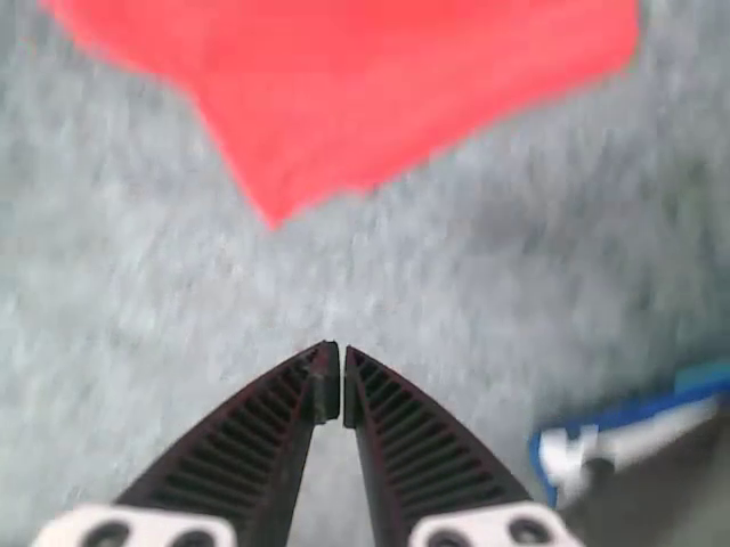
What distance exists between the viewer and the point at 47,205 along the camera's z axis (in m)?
0.177

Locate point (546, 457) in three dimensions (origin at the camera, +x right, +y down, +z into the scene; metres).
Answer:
(0.061, 0.066, 0.186)

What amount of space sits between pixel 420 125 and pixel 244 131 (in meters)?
0.058

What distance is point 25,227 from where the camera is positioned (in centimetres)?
17.9

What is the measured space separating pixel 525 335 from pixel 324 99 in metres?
0.113

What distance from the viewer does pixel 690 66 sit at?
165 mm

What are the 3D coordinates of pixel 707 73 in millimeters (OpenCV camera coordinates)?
(107, -65, 166)

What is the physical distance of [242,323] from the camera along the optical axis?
193mm

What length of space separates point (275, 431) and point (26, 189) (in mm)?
138

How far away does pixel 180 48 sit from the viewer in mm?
160

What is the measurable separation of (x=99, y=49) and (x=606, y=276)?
187 mm

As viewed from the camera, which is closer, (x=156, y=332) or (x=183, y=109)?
(x=183, y=109)

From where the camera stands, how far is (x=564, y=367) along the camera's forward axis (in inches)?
7.95

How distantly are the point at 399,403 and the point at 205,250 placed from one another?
104 millimetres

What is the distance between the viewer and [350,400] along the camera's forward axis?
12.2cm

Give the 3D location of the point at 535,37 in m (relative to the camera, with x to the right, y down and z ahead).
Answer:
(0.050, -0.074, 0.161)

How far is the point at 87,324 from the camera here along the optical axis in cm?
19.2

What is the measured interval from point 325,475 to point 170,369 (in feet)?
0.254

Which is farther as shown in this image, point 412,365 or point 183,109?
point 412,365

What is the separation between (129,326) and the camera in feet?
0.631

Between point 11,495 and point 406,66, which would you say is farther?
point 11,495

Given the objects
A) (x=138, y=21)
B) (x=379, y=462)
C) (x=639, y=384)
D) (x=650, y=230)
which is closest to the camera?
(x=379, y=462)

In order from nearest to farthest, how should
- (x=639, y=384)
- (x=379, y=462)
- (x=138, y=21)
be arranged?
(x=379, y=462) → (x=138, y=21) → (x=639, y=384)
